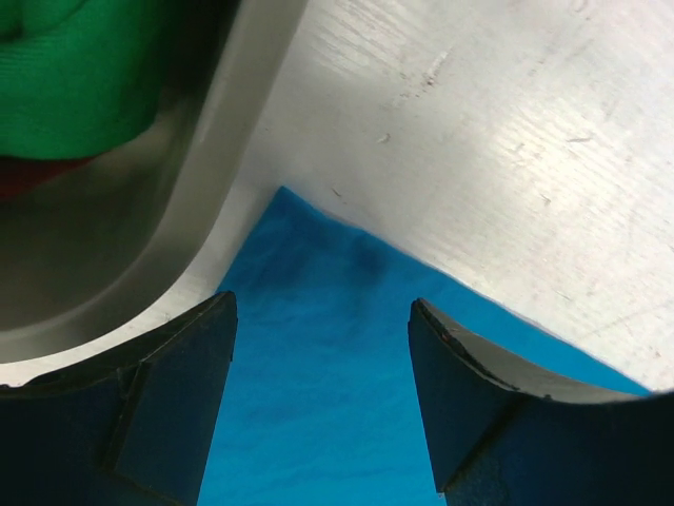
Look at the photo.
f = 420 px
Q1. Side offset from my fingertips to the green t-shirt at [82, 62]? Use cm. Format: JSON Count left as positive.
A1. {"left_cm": 4}

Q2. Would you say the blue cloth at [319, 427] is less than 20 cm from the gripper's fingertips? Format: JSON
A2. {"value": true}

